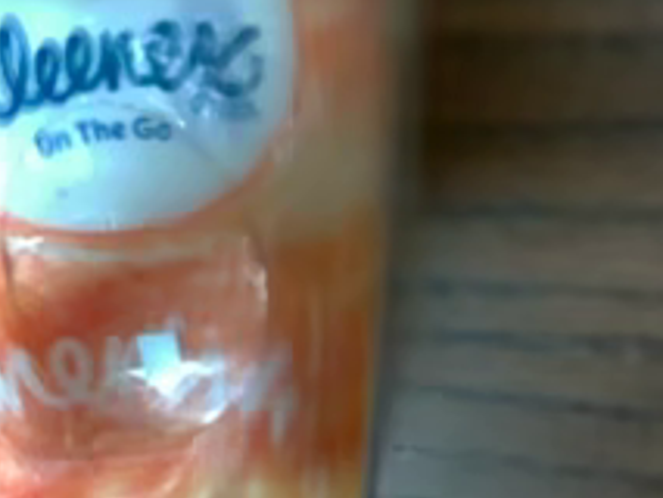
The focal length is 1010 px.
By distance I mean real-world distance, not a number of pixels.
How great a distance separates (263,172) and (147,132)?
0.035 ft

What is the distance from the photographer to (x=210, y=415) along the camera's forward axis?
9.4 centimetres

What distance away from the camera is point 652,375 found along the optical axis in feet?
0.416

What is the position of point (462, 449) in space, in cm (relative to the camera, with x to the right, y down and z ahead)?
(1.6, 2.6, 13.3)

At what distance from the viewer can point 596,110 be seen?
0.116 m

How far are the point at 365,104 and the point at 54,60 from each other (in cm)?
2.8

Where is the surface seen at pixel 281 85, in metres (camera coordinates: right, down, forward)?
(-0.005, -0.014, 0.088)

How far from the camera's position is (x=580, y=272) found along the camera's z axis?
0.402 feet

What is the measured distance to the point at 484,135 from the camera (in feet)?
0.386

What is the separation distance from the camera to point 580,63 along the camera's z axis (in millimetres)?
114

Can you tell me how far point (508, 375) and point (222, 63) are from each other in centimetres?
6.1

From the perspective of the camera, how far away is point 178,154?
0.282ft

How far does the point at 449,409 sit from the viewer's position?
0.131 m

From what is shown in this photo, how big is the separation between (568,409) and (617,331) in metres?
0.012

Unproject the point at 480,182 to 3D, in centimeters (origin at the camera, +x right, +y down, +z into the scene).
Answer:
(1.6, -0.7, 12.0)

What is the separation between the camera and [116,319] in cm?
8.9

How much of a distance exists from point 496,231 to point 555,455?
0.031 metres
